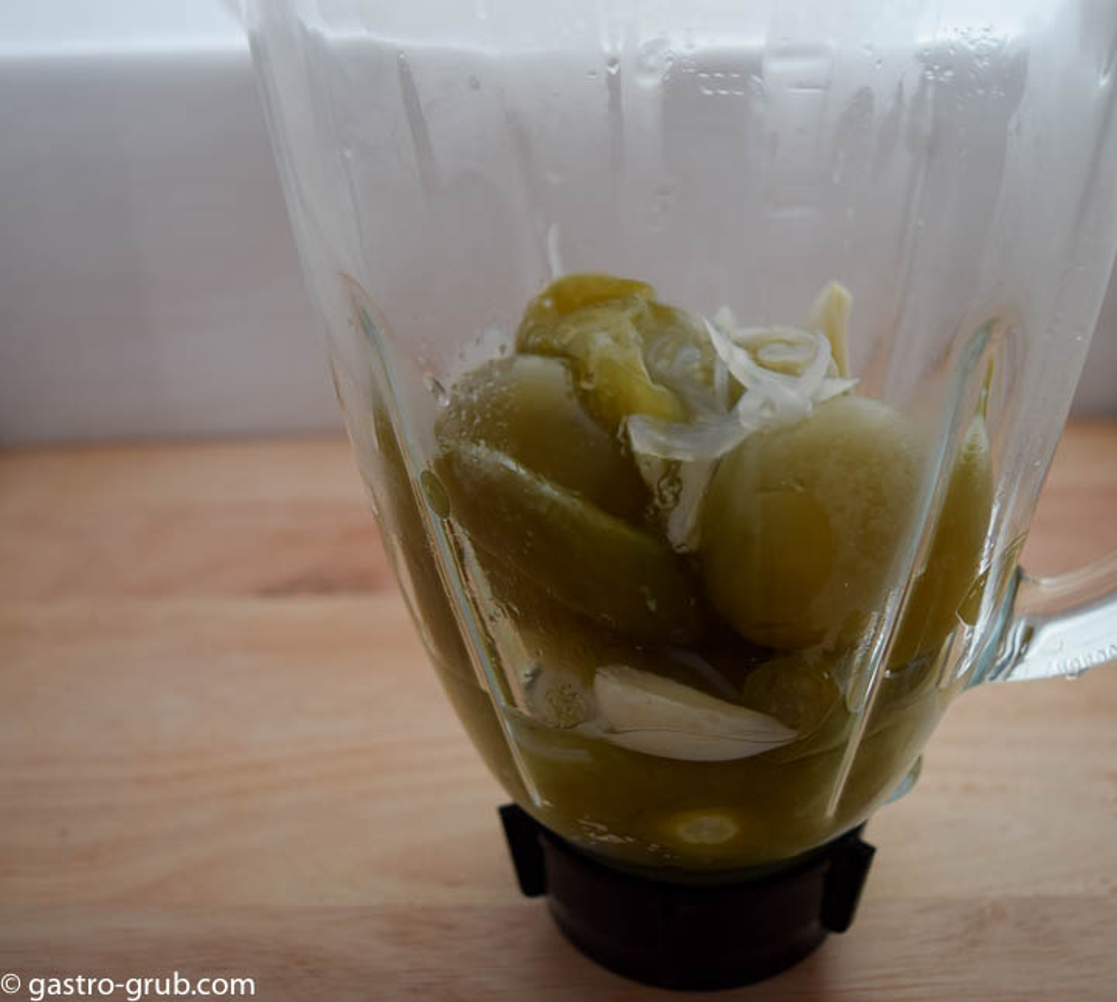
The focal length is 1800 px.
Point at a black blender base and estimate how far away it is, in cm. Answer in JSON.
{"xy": [689, 912], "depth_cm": 38.8}
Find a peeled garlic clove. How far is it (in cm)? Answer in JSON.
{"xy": [680, 718], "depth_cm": 32.8}
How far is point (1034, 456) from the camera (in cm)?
36.1
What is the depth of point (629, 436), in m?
0.32
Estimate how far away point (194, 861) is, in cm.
45.5
